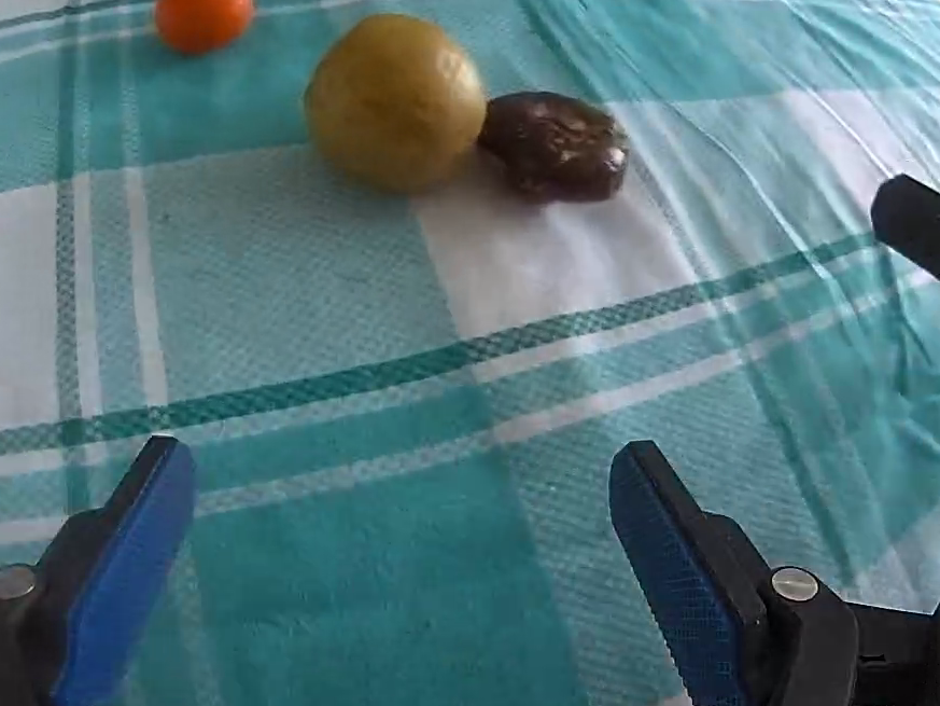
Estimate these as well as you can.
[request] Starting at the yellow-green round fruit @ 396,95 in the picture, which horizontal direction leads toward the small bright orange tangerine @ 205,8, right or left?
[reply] Left.
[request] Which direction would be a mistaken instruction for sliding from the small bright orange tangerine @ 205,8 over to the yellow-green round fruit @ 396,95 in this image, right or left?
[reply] Left.
